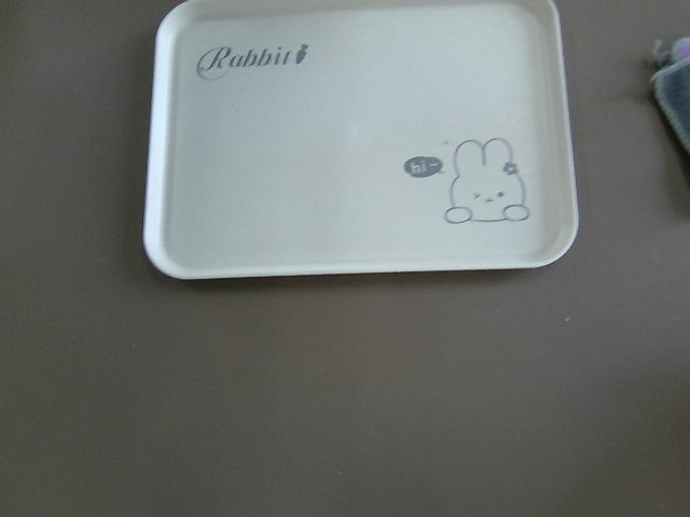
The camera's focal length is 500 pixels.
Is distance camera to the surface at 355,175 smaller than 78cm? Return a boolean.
True
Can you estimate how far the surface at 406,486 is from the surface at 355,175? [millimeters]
The distance is about 220mm.
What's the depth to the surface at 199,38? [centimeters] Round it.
Approximately 40cm.
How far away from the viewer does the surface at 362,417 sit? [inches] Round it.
13in from the camera.
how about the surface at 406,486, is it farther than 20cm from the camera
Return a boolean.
True
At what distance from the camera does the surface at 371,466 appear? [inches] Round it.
13in from the camera.
